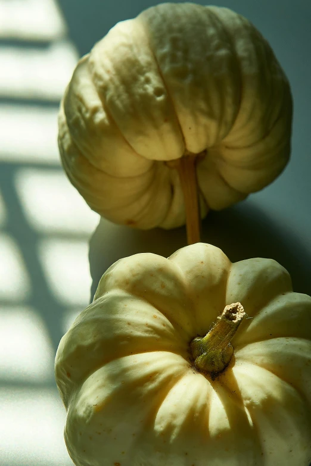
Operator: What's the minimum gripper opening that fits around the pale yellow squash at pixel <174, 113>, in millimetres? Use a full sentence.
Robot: To grasp the pale yellow squash at pixel <174, 113>, the gripper must open about 89 mm.
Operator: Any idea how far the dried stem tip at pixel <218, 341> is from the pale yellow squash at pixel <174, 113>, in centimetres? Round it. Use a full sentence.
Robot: The Euclidean distance from the dried stem tip at pixel <218, 341> to the pale yellow squash at pixel <174, 113> measures 9 cm.
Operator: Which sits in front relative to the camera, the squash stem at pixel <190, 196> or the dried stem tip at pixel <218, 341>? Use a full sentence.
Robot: Of the squash stem at pixel <190, 196> and the dried stem tip at pixel <218, 341>, the lower depth value goes to the dried stem tip.
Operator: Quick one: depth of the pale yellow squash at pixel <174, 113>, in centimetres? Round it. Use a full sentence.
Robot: From the lens, the pale yellow squash at pixel <174, 113> is about 38 cm away.
